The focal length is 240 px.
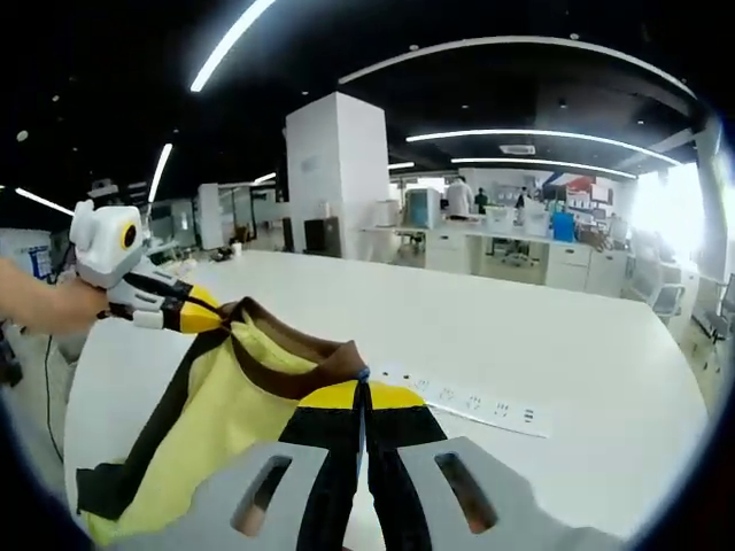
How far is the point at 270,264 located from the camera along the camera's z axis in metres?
1.160

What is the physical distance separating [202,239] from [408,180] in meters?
6.660

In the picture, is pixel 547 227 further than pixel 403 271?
Yes

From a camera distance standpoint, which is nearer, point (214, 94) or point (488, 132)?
point (214, 94)

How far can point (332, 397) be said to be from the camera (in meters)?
0.095

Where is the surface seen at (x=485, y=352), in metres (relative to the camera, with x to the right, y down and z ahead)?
(0.221, 0.138, 0.383)

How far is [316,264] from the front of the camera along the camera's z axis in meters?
1.093

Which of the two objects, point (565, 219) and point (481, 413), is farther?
point (565, 219)

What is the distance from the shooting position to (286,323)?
1.820ft

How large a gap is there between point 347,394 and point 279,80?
3338 mm

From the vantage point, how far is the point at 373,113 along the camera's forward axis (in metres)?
2.905

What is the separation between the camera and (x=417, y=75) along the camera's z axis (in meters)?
2.195

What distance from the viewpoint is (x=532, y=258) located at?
11.619 feet

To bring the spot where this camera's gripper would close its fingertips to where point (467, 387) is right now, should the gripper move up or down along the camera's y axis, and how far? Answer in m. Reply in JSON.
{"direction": "down", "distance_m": 0.109}

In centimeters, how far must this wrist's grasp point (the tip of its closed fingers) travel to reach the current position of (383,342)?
33.9

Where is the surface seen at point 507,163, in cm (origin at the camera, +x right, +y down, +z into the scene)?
(394.6, -307.7, 526.6)

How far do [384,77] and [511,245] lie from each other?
142.52 inches

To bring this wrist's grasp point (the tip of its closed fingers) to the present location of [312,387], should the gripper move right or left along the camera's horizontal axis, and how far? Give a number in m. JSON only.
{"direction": "left", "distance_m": 0.042}

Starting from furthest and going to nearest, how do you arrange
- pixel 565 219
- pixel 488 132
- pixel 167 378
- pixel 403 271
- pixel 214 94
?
pixel 488 132, pixel 214 94, pixel 565 219, pixel 403 271, pixel 167 378

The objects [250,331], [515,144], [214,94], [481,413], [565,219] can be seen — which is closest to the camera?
[250,331]

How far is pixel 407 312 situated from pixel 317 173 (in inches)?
108.83

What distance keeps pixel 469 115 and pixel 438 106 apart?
2.245 feet

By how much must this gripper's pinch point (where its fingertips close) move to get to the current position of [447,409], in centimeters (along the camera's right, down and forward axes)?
(10.2, 12.2, 14.8)

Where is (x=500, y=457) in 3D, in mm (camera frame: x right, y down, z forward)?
(154, 203, 182)

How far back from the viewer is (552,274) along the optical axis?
1.535 meters

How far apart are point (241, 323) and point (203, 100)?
11.766 feet

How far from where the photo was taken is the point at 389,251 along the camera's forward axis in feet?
11.636
